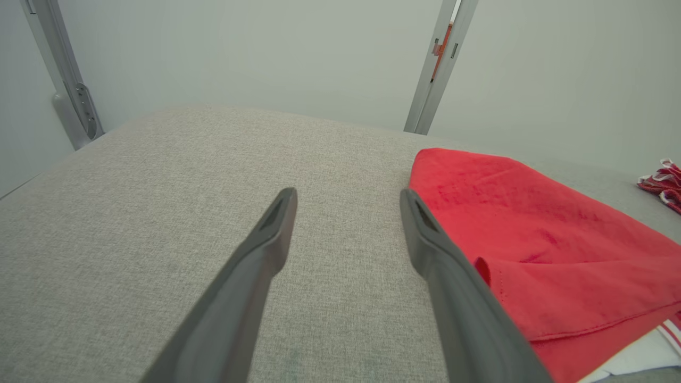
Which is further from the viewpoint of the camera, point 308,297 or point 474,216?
point 474,216

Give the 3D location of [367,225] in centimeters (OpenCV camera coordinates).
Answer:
(2.7, 4.1, 24.6)

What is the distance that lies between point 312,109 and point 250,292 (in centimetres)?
72.4

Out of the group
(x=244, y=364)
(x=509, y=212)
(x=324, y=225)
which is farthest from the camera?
(x=509, y=212)

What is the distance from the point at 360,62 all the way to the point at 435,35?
7.55 inches

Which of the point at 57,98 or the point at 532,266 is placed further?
the point at 57,98

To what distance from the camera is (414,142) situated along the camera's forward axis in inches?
16.48

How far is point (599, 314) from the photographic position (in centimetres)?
18.3

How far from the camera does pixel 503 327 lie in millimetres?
55

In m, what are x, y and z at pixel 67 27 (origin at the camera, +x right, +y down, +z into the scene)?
(-0.731, -0.416, 0.646)

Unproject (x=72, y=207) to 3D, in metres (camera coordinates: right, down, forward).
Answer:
(-0.240, 0.022, 0.221)

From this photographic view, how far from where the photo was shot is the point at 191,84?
72.9cm

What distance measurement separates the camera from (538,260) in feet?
0.751

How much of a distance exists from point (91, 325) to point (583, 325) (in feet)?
1.090

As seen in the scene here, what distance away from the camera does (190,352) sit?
0.173ft

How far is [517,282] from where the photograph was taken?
0.587 ft

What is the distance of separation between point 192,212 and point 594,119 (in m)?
1.010

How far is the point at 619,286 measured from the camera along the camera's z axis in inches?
7.64

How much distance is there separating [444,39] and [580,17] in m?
0.319

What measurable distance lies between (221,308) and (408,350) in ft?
0.508

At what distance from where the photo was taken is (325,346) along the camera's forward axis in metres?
0.164

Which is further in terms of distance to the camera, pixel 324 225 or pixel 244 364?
pixel 324 225

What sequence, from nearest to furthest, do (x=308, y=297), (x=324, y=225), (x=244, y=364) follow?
(x=244, y=364)
(x=308, y=297)
(x=324, y=225)
